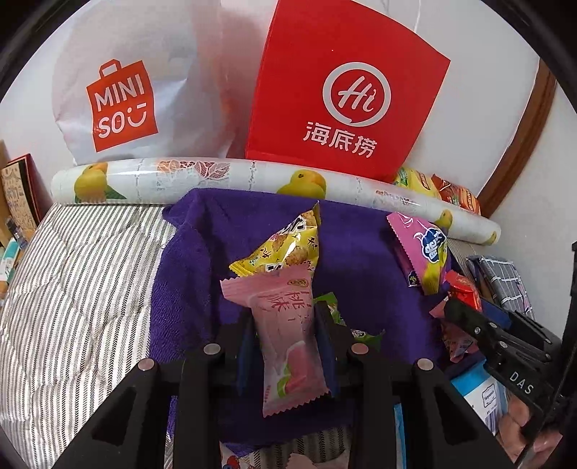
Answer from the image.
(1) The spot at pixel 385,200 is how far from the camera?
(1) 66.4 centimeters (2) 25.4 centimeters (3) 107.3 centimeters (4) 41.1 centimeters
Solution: 2
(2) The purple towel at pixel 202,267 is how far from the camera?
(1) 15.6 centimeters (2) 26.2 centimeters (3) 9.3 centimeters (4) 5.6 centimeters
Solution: 1
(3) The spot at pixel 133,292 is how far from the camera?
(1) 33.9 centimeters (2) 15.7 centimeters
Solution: 2
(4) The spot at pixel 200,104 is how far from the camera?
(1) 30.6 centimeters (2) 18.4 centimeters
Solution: 2
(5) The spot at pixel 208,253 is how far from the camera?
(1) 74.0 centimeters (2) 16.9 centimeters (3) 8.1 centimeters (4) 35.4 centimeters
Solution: 2
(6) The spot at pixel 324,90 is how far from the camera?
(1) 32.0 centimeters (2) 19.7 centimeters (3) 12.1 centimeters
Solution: 2
